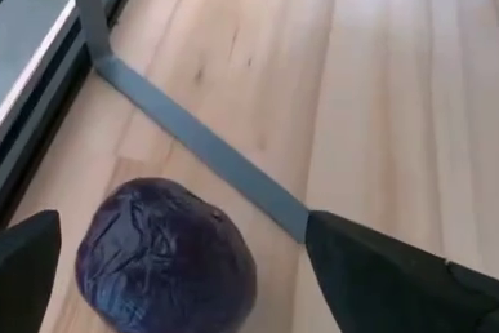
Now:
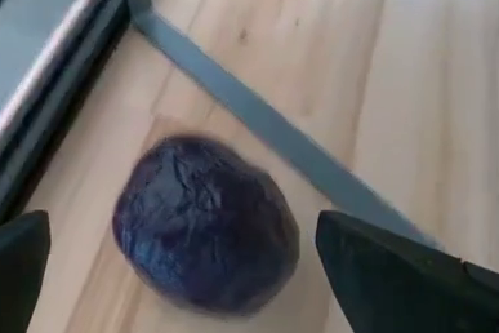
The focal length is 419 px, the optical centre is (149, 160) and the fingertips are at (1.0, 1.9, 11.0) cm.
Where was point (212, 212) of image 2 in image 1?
[168, 256]
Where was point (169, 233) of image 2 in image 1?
[128, 279]
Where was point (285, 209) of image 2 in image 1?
[240, 247]
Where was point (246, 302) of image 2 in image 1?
out of view
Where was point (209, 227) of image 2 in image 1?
[166, 271]
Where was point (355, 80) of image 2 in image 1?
[304, 115]
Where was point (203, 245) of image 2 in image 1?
[161, 290]
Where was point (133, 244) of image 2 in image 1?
[95, 292]
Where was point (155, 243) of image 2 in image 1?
[115, 289]
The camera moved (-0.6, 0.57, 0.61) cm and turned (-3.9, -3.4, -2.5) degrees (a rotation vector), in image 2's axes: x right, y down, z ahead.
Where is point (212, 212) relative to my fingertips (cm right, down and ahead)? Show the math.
Match in image 1: (168, 256)
Lens distortion: small
Without the rotation = (168, 256) rotated by (3.9, 3.4, 2.5) degrees = (189, 228)
Parallax in x = 189 − 212 = -23 px
Pixels from centre = 189 − 149 = 40 px
Depth = (focal length × move right − pixels from centre × move ahead) / parallax = (419 × (-0.6) − 40 × 0.61) / (-23) = (-251.4 − 24.4) / (-23) = -275.8 / (-23) = 12.0 cm
Right of the camera = (x − centre x) × depth / focal length = (212 − 149) × 12.0 / 419 = 1.8 cm
Down from the camera = (y − centre y) × depth / focal length = (212 − 160) × 12.0 / 419 = 1.5 cm
Offset = (right, down, depth) − fingertips = (1.8, 1.5, 12.0) − (1.0, 1.9, 11.0) = (0.8, -0.4, 1.0) cm
Would the fingertips close on that exact spot? maybe
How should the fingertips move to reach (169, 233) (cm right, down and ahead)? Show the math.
Match in image 1: (128, 279)
Lens distortion: small
Without the rotation = (128, 279) rotated by (3.9, 3.4, 2.5) degrees = (149, 248)
Parallax in x = 149 − 169 = -20 px
Pixels from centre = 149 − 149 = 0 px
Depth = (focal length × move right − pixels from centre × move ahead) / parallax = (419 × (-0.6) − 0 × 0.61) / (-20) = (-251.4 − 0) / (-20) = -251.4 / (-20) = 12.6 cm
Right of the camera = (x − centre x) × depth / focal length = (169 − 149) × 12.6 / 419 = 0.6 cm
Down from the camera = (y − centre y) × depth / focal length = (233 − 160) × 12.6 / 419 = 2.2 cm
Offset = (right, down, depth) − fingertips = (0.6, 2.2, 12.6) − (1.0, 1.9, 11.0) = (-0.4, 0.3, 1.6) cm
Would the fingertips close on that exact spot? maybe
